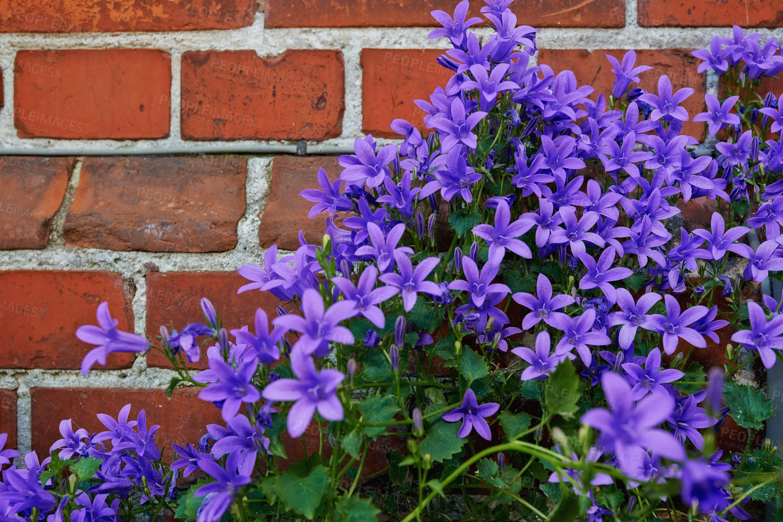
In real life, the red brick seen at (110, 402) is about 8 inches long.
The green leaf seen at (747, 405) appears at a camera distance of 22 inches.
